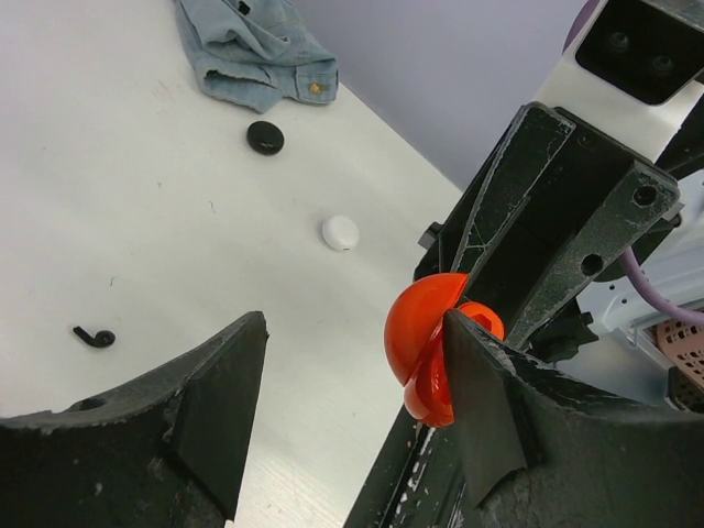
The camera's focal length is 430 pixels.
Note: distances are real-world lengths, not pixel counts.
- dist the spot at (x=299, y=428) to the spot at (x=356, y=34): 25.0 inches
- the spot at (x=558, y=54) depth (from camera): 24.0 inches
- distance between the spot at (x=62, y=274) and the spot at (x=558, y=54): 26.4 inches
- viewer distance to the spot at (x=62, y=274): 14.7 inches
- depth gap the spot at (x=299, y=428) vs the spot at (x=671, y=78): 10.0 inches
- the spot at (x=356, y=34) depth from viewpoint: 28.6 inches
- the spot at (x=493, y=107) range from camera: 27.3 inches
